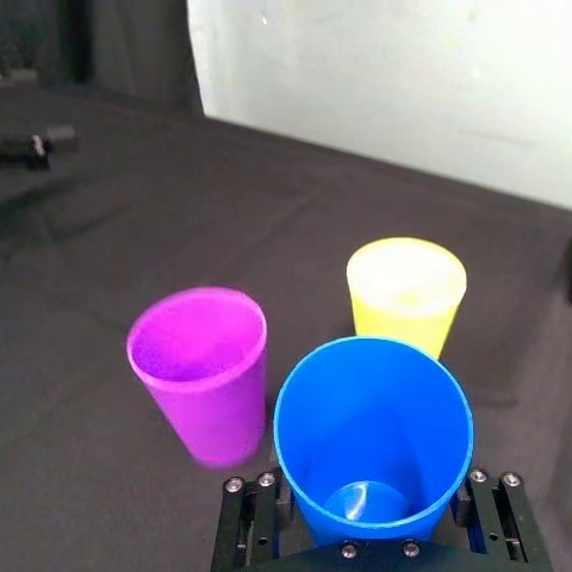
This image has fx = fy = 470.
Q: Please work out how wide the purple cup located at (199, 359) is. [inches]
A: Around 2.2 in
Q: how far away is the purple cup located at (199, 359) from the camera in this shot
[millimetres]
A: Around 262 mm
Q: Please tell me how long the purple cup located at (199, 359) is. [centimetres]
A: Around 9.2 cm
